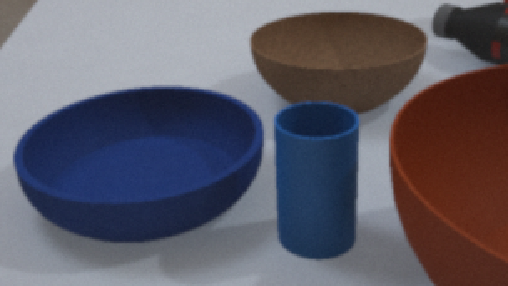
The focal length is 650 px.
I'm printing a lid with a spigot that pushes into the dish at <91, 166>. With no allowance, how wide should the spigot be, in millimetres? about 135 millimeters
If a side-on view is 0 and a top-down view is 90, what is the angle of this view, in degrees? about 28°
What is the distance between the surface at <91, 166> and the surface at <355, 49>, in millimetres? about 244 millimeters
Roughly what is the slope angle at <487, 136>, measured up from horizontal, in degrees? about 66°
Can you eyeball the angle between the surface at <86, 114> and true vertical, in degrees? about 6°
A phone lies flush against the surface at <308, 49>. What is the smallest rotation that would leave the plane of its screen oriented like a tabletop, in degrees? about 56°
